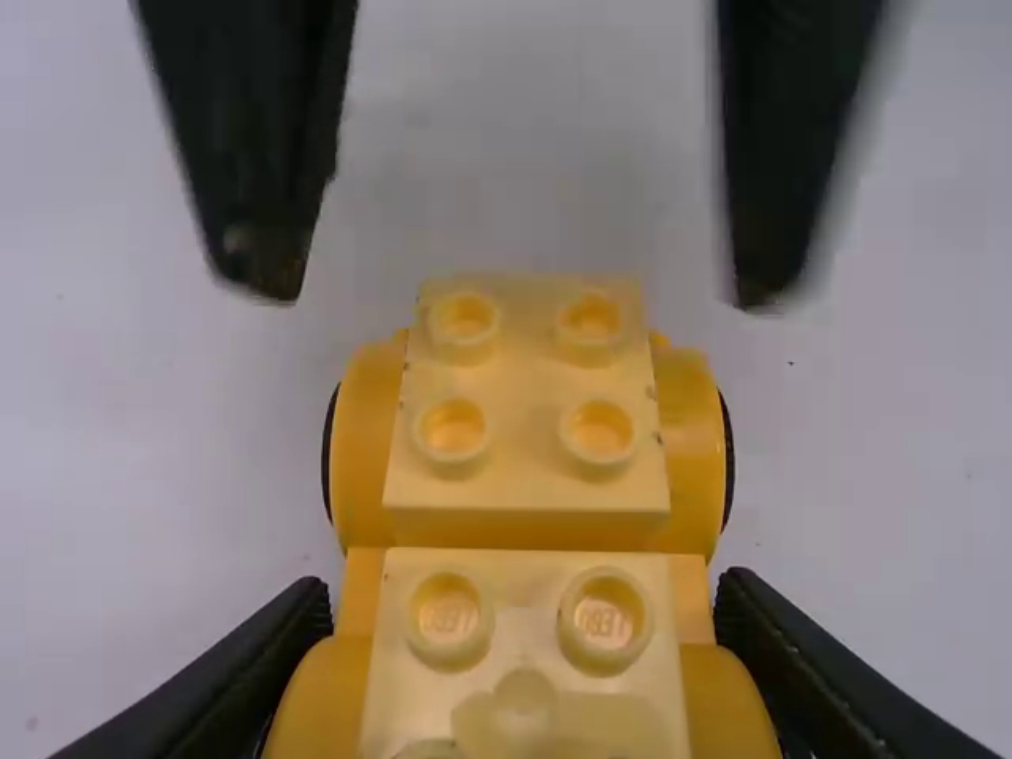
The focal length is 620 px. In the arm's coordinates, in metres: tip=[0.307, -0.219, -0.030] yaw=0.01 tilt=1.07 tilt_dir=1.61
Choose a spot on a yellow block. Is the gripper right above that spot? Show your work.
Yellow block: at (508, 652)
Spot straight below the gripper: (522, 609)
Error right in the image ≈ 0.000 m
Error up in the image ≈ -0.012 m
Image right, in the arm's axes = (cos(yaw), sin(yaw)) = (cos(0.01), sin(0.01)) = (1.000, 0.010)
Image up, in the arm's axes = (-sin(yaw), cos(yaw)) = (-0.010, 1.000)
Move = error right × image right + error up × image up = 0.000 × (1.000, 0.010) + (-0.012) × (-0.010, 1.000) = (0.000, -0.012) m
New position = tip + move = (0.307, -0.219) + (0.000, -0.012) = (0.307, -0.231) m
Distance to move = √(0.000² + (-0.012)²) = 0.012 m
Lined up (within 0.02 m)? 0.012 < 0.02, so yes
